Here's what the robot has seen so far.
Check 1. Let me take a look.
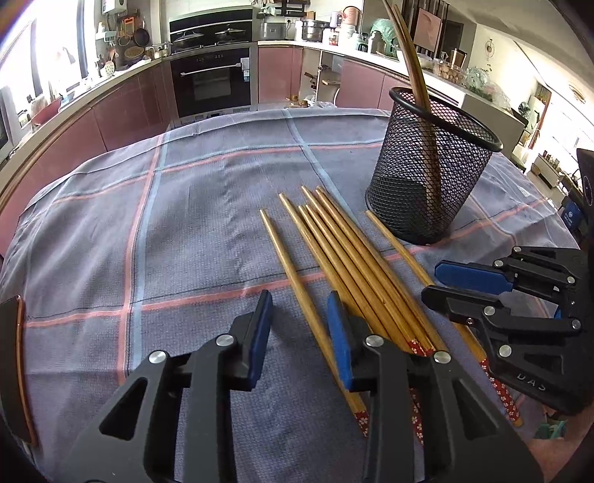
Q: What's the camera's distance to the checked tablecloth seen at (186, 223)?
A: 15.8cm
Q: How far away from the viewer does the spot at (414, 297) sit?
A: 13.3cm
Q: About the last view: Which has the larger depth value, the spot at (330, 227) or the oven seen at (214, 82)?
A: The oven seen at (214, 82)
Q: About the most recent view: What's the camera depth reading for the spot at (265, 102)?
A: 203.5cm
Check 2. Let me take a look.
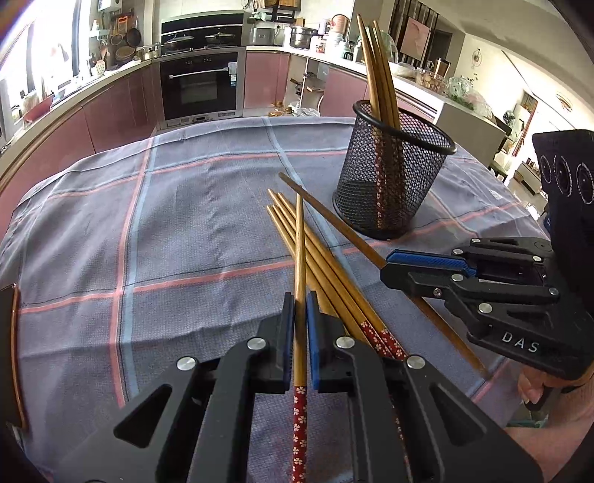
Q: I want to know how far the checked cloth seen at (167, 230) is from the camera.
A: 16.6cm
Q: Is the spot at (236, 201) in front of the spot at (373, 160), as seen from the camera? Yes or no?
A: No
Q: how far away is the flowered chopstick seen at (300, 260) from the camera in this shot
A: 15.2cm
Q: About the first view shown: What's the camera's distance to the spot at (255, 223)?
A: 16.4cm
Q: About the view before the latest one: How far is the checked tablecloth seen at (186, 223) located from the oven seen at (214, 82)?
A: 226.2cm
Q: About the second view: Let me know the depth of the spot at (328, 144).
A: 29.3cm
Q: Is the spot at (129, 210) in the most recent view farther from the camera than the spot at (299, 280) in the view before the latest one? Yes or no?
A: Yes
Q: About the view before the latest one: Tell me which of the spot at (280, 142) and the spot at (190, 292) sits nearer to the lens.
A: The spot at (190, 292)
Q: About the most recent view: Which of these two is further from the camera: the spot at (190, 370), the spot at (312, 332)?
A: The spot at (312, 332)
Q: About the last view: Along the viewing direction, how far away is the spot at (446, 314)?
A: 14.6cm
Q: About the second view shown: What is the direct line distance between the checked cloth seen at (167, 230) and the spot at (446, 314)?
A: 23.5cm
